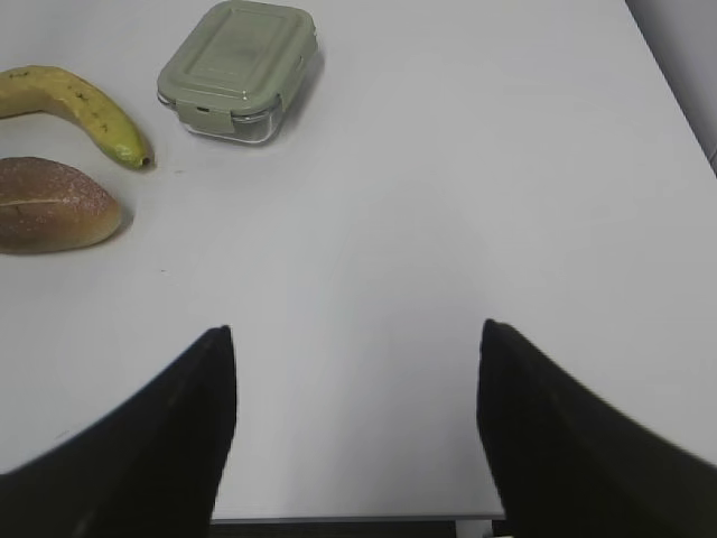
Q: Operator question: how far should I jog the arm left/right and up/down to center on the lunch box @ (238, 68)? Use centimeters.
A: 8.8 cm to the left / 2.1 cm up
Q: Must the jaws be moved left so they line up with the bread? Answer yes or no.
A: Yes
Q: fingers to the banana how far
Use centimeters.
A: 43.6 cm
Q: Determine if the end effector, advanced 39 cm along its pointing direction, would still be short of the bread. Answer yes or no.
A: No
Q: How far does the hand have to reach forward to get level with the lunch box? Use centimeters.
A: 36.7 cm
